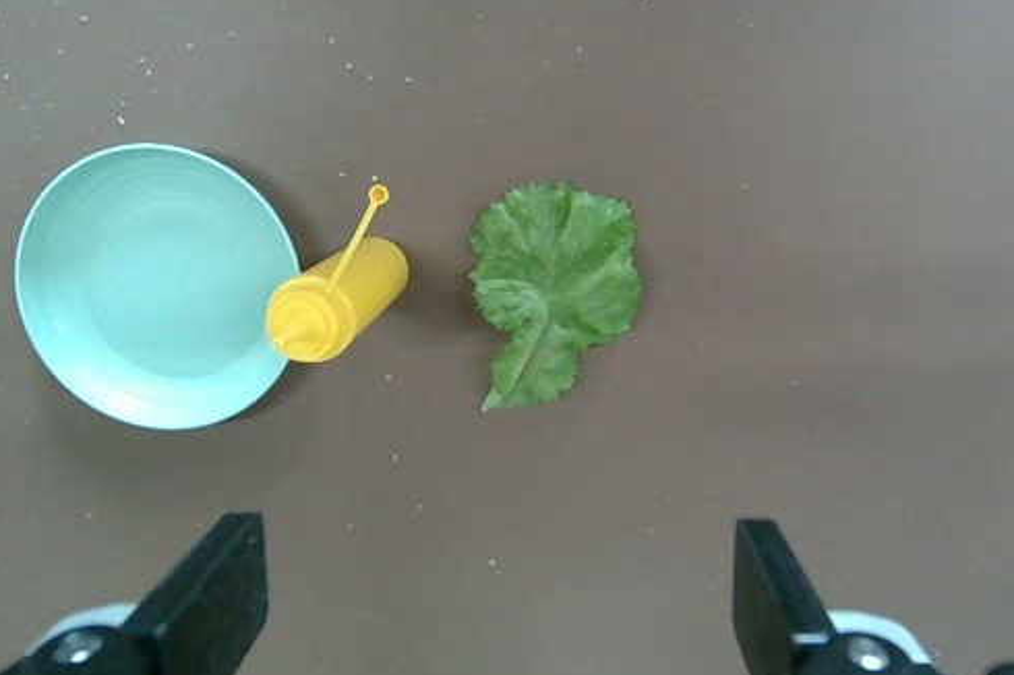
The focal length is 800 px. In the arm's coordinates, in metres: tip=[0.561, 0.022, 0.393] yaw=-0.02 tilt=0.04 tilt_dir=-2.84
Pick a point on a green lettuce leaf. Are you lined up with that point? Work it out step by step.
Green lettuce leaf: pixel (557, 282)
Spot straight below the gripper: (559, 261)
Offset right in the image ≈ -0.002 m
Offset up in the image ≈ -0.014 m
Image right, in the arm's axes = (cos(yaw), sin(yaw)) = (cos(-0.02), sin(-0.02)) = (1.000, -0.020)
Image up, in the arm's axes = (-sin(yaw), cos(yaw)) = (0.020, 1.000)
Move = offset right · image right + offset up · image up = -0.002 · (1.000, -0.020) + (-0.014) · (0.020, 1.000) = (-0.002, -0.014) m
New position = tip + move = (0.561, 0.022) + (-0.002, -0.014) = (0.559, 0.008) m
Distance to move = √((-0.002)² + (-0.014)²) = 0.014 m
Lined up (within 0.02 m)? 0.014 < 0.02, so yes
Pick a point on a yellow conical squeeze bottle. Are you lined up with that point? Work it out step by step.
Yellow conical squeeze bottle: pixel (321, 309)
Spot straight below the gripper: (559, 261)
Offset right in the image ≈ -0.118 m
Offset up in the image ≈ -0.002 m
Image right, in the arm's axes = (cos(yaw), sin(yaw)) = (cos(-0.02), sin(-0.02)) = (1.000, -0.020)
Image up, in the arm's axes = (-sin(yaw), cos(yaw)) = (0.020, 1.000)
Move = offset right · image right + offset up · image up = -0.118 · (1.000, -0.020) + (-0.002) · (0.020, 1.000) = (-0.118, 0.000) m
New position = tip + move = (0.561, 0.022) + (-0.118, 0.000) = (0.443, 0.022) m
Distance to move = √((-0.118)² + 0.000²) = 0.118 m
Lined up (within 0.02 m)? 0.118 ≥ 0.02, so no
